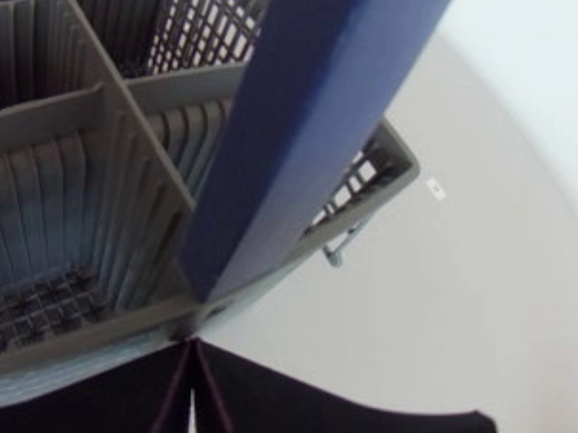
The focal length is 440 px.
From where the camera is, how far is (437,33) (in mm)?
543

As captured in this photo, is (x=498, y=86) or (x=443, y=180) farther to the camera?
(x=498, y=86)

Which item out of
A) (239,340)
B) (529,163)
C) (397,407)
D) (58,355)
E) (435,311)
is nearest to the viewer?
(58,355)

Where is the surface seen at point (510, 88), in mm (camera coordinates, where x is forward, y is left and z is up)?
(506, -300, 167)

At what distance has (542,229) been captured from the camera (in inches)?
15.94

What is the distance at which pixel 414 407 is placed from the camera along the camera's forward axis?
0.23 m

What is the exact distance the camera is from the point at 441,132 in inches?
15.34

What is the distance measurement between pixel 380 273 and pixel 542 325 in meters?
0.19

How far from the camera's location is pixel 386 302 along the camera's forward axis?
10.04 inches

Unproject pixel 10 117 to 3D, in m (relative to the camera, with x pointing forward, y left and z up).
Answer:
(0.115, 0.087, 0.033)

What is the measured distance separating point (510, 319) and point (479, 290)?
41 mm

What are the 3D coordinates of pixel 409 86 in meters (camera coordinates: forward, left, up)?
(0.406, -0.123, 0.127)

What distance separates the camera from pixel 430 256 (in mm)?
294

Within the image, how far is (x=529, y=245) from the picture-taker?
374 millimetres

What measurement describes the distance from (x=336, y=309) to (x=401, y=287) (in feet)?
0.18

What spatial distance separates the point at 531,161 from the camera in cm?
47.5

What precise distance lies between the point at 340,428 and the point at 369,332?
0.648ft

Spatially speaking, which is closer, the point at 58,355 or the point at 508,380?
the point at 58,355

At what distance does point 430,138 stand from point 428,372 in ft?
0.69

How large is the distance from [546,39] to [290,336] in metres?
0.49

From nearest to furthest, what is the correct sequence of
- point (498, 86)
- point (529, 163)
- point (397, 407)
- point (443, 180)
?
point (397, 407) → point (443, 180) → point (529, 163) → point (498, 86)

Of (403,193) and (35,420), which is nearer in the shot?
(35,420)

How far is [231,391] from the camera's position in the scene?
0.06 m
